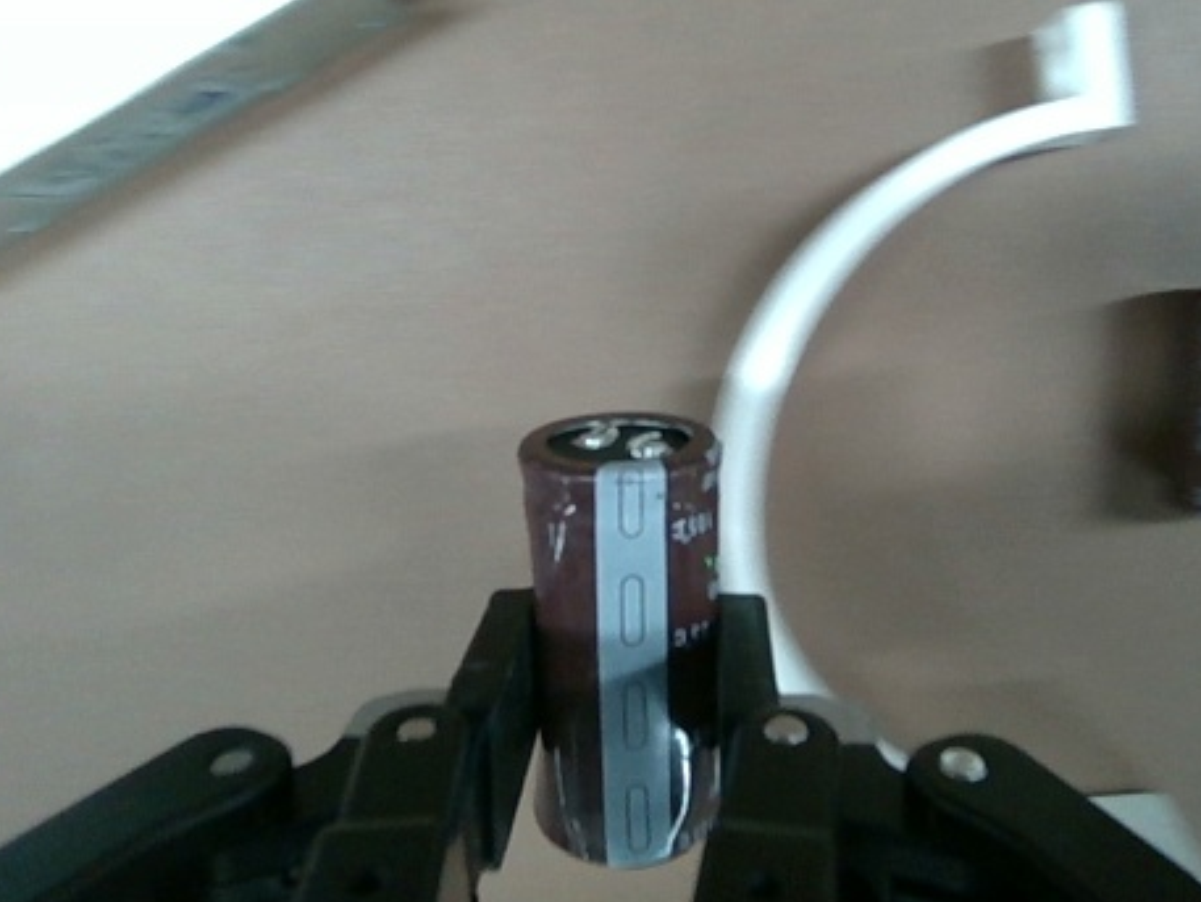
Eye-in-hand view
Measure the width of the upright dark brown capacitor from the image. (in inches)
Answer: Roughly 1.0 inches.
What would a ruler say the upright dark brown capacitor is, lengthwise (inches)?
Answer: Roughly 2.6 inches.
